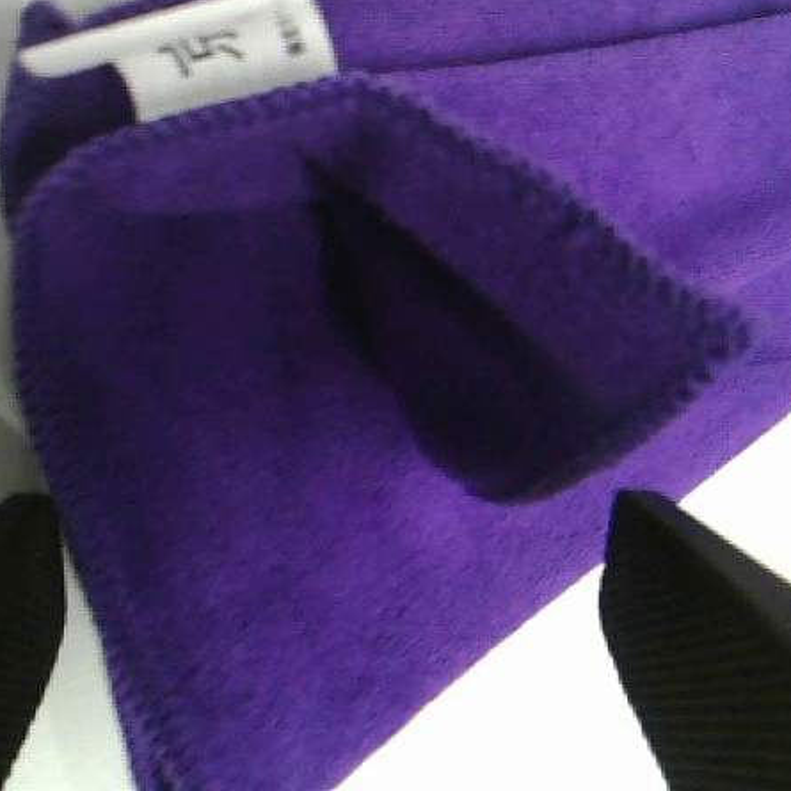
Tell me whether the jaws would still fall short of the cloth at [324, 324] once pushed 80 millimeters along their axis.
no

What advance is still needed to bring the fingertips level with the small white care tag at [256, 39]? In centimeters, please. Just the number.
0.6

